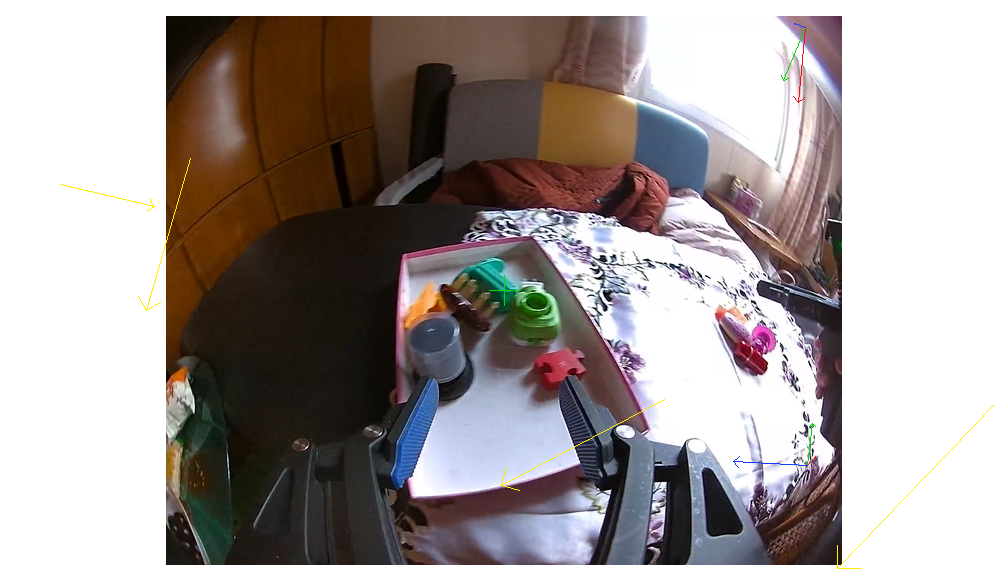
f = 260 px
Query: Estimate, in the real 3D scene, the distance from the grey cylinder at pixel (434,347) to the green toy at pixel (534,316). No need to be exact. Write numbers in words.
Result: four inches
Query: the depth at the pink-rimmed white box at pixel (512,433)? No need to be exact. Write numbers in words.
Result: eight inches
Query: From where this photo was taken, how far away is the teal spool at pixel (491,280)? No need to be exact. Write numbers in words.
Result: eleven inches
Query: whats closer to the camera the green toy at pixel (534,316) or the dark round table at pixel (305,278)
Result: the green toy
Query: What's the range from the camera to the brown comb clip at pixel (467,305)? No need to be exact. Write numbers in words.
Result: nine inches
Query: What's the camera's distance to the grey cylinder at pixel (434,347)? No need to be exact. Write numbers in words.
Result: seven inches
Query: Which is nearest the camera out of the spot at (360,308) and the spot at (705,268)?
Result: the spot at (360,308)
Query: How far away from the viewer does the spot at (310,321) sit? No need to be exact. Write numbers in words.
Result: eleven inches
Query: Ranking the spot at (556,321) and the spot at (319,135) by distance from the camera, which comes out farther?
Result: the spot at (319,135)
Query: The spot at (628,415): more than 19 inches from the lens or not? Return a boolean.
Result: false
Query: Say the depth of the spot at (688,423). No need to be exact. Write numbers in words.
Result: eight inches
